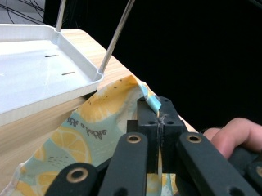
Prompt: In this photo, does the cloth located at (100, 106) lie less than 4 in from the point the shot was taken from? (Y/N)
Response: N.

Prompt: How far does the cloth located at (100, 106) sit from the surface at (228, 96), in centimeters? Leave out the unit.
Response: 91.3

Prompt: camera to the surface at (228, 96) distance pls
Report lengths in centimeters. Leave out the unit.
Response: 88.5

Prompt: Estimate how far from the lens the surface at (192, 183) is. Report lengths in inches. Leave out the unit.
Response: 2.6

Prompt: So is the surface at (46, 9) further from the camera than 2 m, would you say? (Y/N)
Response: N.

